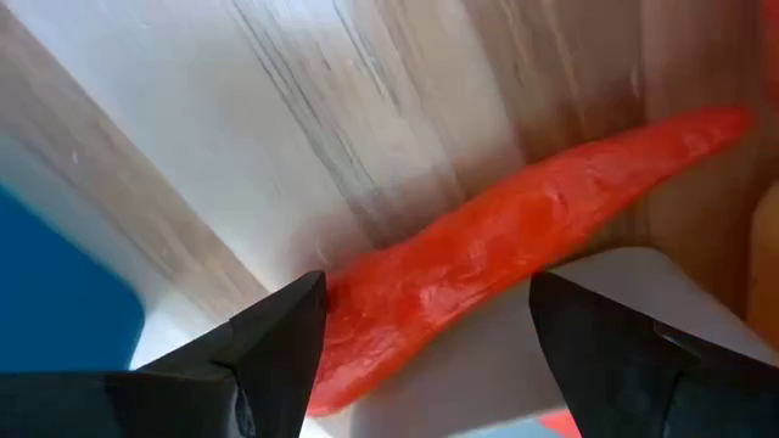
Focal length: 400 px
- Does the teal bin at (71, 310) lie closer than 0.045 m to the tips of the claw? (yes/no)
- No.
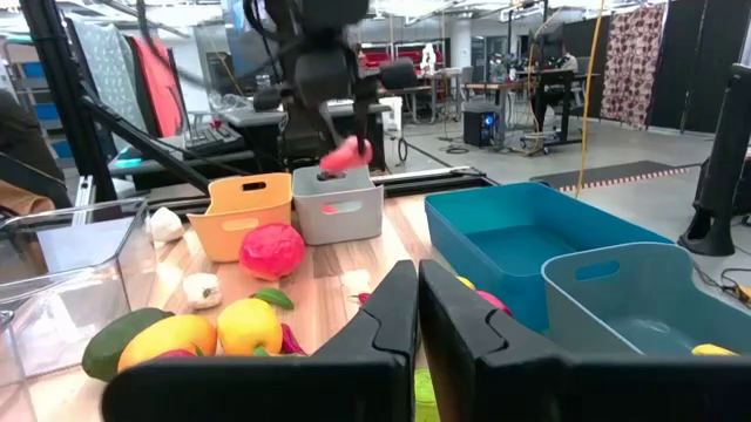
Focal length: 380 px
- Does the teal bin at (629, 306) lie closer than 0.6 m to the tips of the claw? (yes/no)
- Yes.
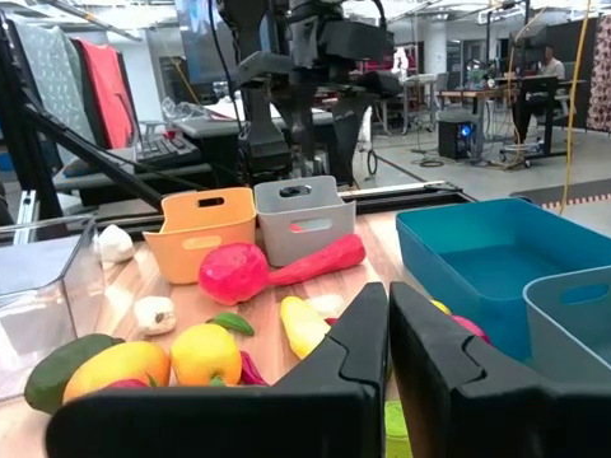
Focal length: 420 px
- Does the red fruit at (233, 272) lie closer than 0.54 m to the tips of the claw? (yes/no)
- Yes.
